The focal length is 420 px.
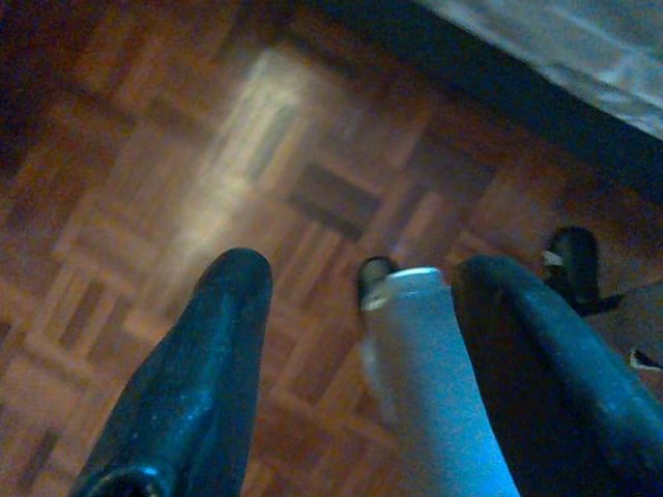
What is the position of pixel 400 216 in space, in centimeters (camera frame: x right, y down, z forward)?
(10.2, -4.6, 64.8)

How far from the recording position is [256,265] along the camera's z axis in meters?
0.09

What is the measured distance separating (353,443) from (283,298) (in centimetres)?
26.5

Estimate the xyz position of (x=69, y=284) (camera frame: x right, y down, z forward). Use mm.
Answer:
(-431, 61, 686)

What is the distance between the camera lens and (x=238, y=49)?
63.6 cm

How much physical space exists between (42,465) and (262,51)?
2.545 ft

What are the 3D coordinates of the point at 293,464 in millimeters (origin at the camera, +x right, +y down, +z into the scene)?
(-66, 361, 695)

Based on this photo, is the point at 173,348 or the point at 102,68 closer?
the point at 173,348

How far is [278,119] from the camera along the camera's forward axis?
641 millimetres

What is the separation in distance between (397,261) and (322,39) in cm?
35.2

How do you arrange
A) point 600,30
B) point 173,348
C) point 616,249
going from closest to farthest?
point 173,348 → point 600,30 → point 616,249

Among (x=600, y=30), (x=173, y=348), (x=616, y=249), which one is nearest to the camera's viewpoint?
(x=173, y=348)

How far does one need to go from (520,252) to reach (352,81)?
36.4 cm

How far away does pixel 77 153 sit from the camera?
665mm

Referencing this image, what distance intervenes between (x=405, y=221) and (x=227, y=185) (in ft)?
0.92

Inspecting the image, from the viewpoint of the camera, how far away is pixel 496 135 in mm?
631

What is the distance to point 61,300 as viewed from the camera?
0.69 metres

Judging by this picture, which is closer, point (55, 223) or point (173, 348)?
point (173, 348)

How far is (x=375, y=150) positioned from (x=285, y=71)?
180 millimetres

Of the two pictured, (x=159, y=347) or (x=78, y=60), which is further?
(x=78, y=60)

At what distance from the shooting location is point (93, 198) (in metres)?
0.67

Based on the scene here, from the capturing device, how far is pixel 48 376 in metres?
0.70

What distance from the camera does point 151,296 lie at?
67.6 cm
